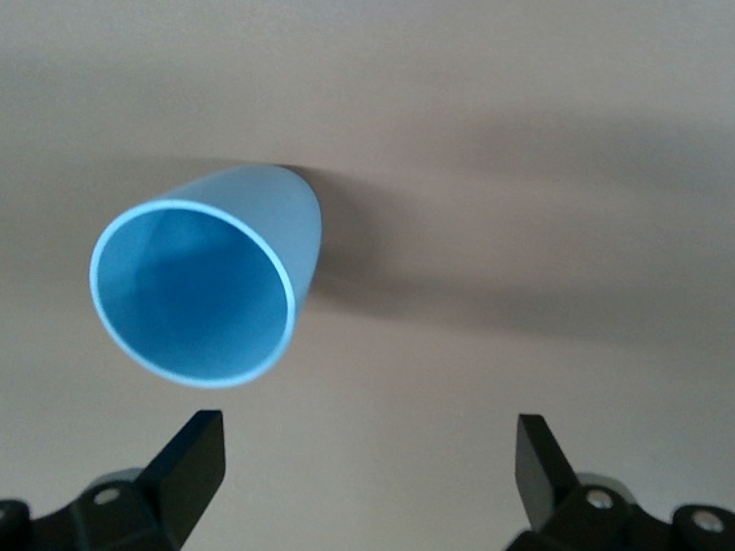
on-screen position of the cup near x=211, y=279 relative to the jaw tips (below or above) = Above
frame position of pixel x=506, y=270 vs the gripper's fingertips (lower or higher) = Higher
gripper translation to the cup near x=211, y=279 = Left by 3.5in; up by 1.2in; forward by 3.8in
